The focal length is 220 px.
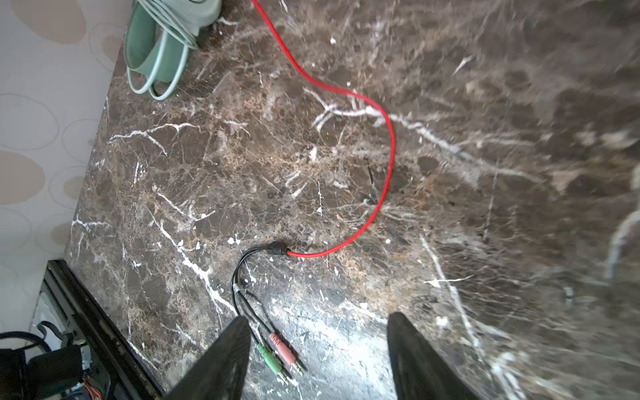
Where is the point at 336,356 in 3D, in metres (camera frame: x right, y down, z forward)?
(0.015, 0.137, 0.207)

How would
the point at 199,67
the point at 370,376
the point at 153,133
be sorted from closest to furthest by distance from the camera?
1. the point at 370,376
2. the point at 199,67
3. the point at 153,133

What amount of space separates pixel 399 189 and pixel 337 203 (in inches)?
2.36

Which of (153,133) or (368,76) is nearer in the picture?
(368,76)

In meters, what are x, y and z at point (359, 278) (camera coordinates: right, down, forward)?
(0.037, 0.070, 0.206)

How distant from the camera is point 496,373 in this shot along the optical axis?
0.15 m

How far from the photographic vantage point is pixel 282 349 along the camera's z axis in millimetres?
226

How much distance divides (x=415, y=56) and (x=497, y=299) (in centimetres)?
20.1

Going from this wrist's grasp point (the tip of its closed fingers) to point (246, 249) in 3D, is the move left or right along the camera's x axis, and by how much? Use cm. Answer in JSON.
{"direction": "left", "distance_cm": 8.7}

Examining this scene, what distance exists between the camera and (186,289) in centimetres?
31.1

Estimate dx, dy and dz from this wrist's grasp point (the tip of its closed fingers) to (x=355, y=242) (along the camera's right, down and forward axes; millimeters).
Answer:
(35, -10, 117)

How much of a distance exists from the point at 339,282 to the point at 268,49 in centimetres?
28.4

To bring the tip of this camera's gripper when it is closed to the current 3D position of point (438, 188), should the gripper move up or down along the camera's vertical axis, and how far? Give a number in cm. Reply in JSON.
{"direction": "up", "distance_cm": 5.7}

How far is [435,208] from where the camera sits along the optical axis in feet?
0.61

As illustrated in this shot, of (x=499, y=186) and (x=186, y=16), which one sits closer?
(x=499, y=186)

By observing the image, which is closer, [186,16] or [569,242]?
[569,242]

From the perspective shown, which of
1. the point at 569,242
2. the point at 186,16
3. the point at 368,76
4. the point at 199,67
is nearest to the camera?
the point at 569,242

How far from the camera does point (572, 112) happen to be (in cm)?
15.5

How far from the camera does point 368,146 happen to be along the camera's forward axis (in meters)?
0.22

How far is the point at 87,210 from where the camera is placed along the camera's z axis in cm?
48.8

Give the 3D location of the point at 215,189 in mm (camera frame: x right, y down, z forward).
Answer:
(-144, -10, 309)

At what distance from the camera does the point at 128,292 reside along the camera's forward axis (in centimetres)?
37.6

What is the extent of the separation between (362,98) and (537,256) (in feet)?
0.60

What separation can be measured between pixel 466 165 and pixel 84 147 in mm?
796

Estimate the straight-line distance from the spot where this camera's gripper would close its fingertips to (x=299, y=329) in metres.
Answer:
0.15

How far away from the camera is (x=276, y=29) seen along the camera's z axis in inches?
11.57

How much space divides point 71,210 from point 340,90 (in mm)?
732
